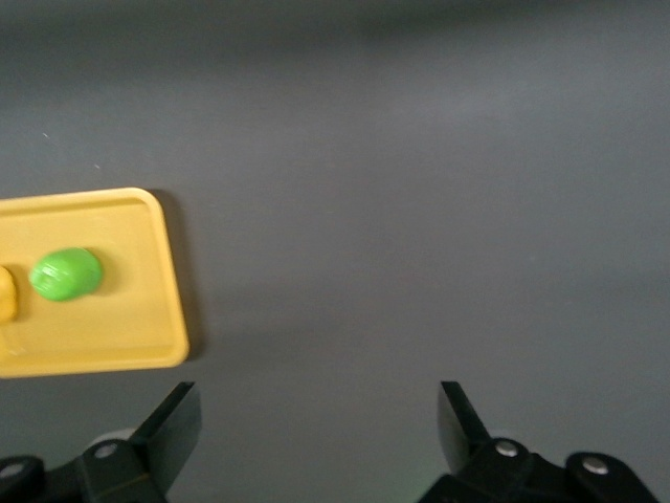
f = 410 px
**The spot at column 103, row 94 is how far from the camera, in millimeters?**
537 mm

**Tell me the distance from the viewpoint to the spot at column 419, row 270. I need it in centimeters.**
57.0 cm

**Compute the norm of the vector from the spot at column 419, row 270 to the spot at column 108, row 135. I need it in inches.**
18.3 in

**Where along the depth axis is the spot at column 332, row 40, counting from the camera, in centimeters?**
51.1 cm

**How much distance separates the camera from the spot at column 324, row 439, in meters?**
0.634 m

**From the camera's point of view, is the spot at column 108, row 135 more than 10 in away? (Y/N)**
Y

